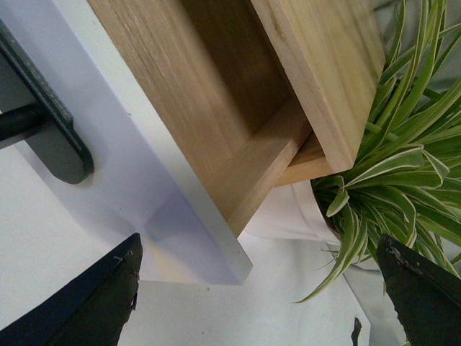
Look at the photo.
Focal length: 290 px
[request] Sideways distance, fingertips to the green striped plant at (389, 165)? Round it. Spell it out.
[reply] Right: nine centimetres
[request] How much more must the gripper move forward for its fingers to be level with the green striped plant at (389, 165)? Round it. Spell it out.
[reply] Eight centimetres
